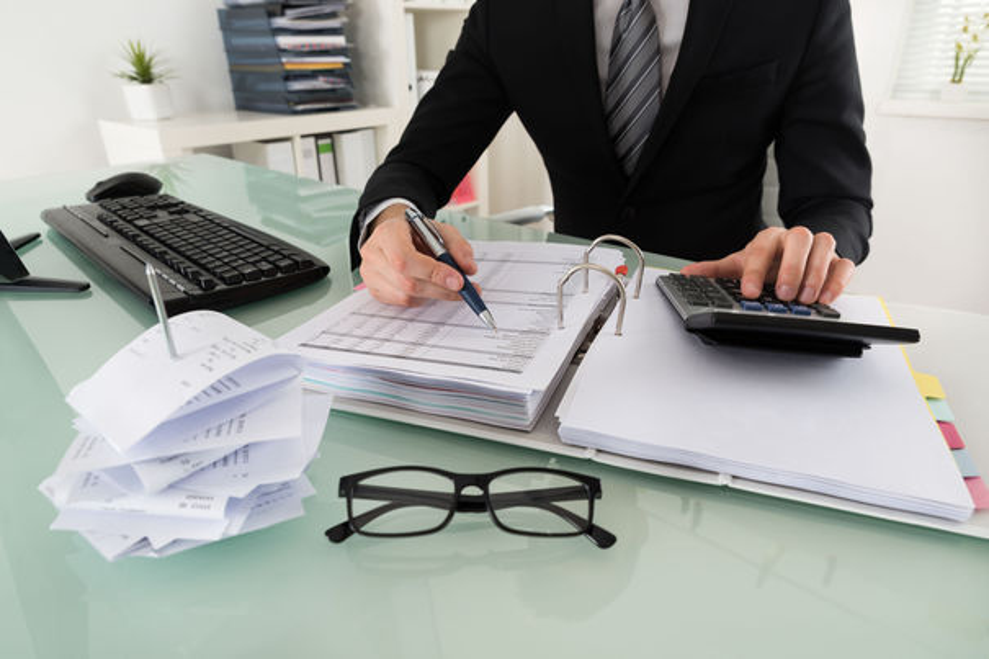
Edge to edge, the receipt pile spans 0.146 m.
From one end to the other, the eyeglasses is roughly 0.137 m.
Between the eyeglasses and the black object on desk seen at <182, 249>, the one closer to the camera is the eyeglasses.
